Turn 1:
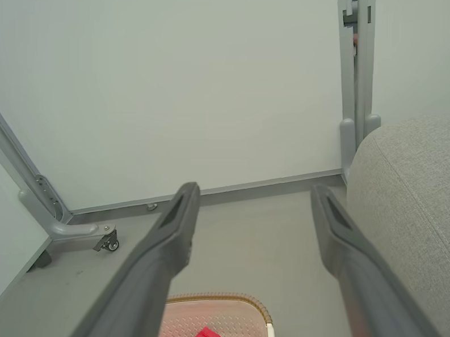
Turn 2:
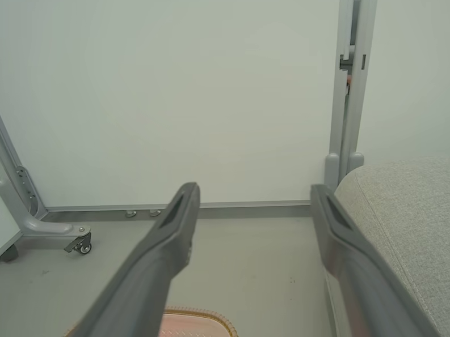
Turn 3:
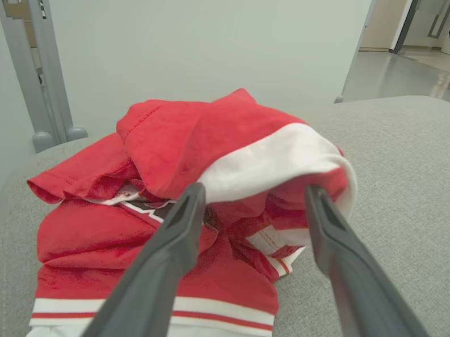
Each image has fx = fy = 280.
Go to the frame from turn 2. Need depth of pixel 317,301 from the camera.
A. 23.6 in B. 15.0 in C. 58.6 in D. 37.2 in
A.
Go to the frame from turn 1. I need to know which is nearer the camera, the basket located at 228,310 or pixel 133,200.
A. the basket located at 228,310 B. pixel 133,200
A.
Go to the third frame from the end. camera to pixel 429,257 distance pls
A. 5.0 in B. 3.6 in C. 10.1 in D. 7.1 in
C.
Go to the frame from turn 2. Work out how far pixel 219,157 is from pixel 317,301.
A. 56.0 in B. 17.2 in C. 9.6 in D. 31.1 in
B.
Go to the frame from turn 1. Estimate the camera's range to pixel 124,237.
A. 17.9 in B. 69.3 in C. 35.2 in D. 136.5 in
C.
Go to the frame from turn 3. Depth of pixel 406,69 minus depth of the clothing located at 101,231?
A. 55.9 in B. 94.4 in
B.
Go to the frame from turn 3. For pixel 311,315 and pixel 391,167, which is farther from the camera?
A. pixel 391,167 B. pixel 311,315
A.
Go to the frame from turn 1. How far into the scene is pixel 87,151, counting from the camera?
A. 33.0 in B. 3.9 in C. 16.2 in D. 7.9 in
A.
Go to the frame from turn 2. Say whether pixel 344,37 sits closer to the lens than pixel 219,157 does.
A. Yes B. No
A.
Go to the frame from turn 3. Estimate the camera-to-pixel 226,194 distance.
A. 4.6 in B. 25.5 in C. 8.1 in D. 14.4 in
A.
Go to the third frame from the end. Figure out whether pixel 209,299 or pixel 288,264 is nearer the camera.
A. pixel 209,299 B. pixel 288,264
A.
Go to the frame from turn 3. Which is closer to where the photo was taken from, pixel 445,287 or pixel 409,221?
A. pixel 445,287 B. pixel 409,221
A.
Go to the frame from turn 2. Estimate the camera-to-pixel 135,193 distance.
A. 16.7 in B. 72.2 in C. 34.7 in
C.
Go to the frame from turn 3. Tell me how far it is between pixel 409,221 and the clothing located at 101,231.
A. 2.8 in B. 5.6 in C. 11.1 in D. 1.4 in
C.
